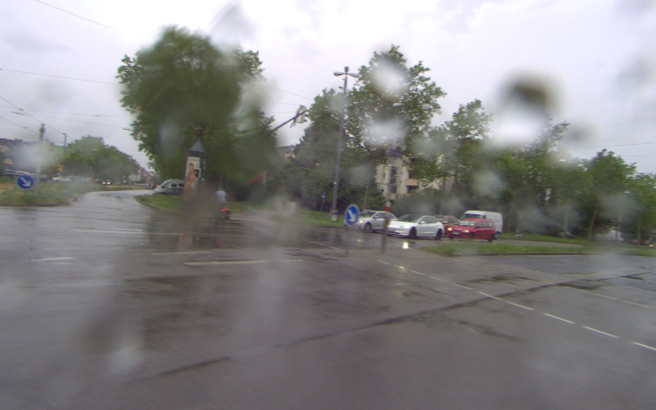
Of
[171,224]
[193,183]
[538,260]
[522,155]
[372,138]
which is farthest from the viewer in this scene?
[522,155]

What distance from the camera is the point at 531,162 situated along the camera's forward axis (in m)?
51.0

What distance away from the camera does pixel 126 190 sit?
7864cm

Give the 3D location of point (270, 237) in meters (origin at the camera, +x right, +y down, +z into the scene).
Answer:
(-2.17, 1.17, 14.93)

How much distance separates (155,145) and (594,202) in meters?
64.3

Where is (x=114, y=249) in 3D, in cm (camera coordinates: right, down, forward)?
(-443, 89, 832)

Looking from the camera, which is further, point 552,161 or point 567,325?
point 552,161

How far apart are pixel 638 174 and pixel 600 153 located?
13.9 m

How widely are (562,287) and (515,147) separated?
47.6 meters

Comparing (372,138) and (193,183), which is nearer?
(193,183)

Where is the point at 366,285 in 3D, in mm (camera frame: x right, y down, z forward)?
(732, 1477, 7571)

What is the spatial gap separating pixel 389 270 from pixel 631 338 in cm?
490

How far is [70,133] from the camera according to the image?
1737cm

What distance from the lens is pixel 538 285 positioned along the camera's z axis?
34.0ft

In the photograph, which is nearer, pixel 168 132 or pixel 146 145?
pixel 168 132

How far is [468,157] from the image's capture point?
38.1 metres

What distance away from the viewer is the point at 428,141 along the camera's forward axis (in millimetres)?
40374

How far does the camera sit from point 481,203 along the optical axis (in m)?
54.3

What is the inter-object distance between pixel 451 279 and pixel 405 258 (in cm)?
334

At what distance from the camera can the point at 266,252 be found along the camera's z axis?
10.4 m

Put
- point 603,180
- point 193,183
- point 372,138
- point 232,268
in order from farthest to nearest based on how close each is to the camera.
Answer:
point 603,180, point 372,138, point 193,183, point 232,268

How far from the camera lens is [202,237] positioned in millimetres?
12427

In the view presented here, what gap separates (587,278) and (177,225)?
15046mm
